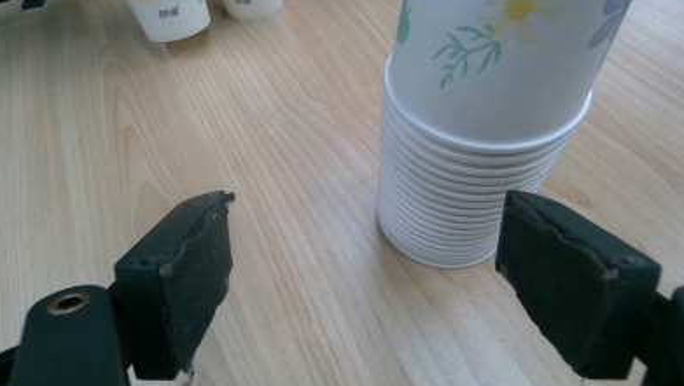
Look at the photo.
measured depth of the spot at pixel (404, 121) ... 13.4 centimeters
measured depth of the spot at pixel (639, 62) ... 28.1 centimeters
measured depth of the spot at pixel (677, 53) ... 28.5 centimeters
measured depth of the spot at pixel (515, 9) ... 9.4 centimeters
